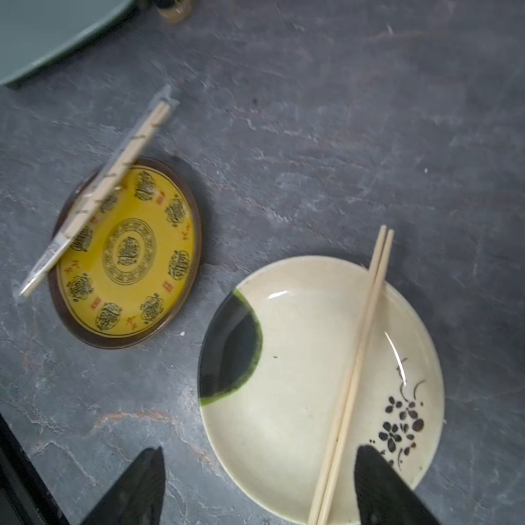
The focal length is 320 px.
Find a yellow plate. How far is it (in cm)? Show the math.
Pixel: (123, 274)
Edge pixels: (78, 337), (190, 193)
Span in pixels = √((190 − 78)² + (337 − 193)²) = 182 px
Physical span ≈ 14.4 cm
Depth = focal length × physical span ÷ span in pixels = 320 × 14.4 ÷ 182 = 25.3 cm
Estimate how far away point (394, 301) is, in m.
0.189
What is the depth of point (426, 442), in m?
0.177
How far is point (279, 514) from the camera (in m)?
0.188
